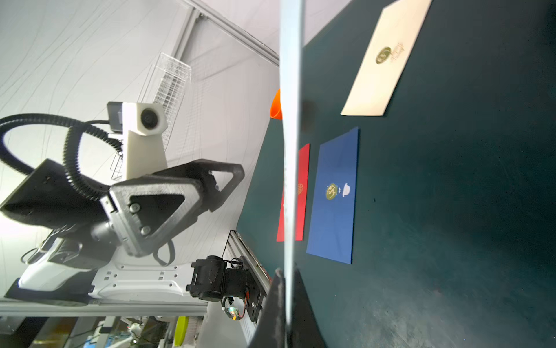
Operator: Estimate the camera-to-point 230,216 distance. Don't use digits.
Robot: Eighty-one centimetres
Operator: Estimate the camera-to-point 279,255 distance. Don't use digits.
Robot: Forty-five centimetres
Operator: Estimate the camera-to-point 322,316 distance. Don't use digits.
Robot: Thirty centimetres
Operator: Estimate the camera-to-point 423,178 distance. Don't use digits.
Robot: Twenty-four centimetres
